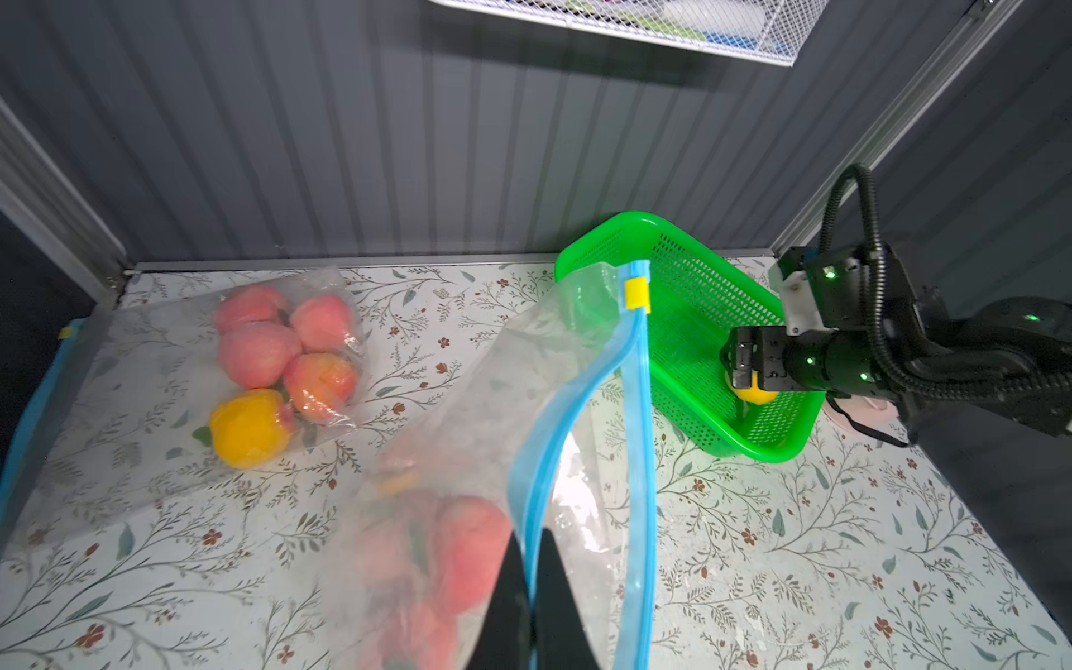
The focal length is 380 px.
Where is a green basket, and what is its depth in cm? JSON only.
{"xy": [709, 298], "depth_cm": 62.5}
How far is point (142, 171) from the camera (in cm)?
44.3
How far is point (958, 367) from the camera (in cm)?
24.6
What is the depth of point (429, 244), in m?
0.61
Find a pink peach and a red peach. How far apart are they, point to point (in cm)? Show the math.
Pink peach: pixel (318, 319), depth ~ 44.4 cm
Red peach: pixel (254, 354), depth ~ 39.6 cm
Difference in the image plane ~ 5.4 cm
Depth difference = 44.4 - 39.6 = 4.8 cm
Distance = sqrt(difference in the image plane**2 + depth difference**2) = sqrt(5.4**2 + 4.8**2) = 7.2 cm
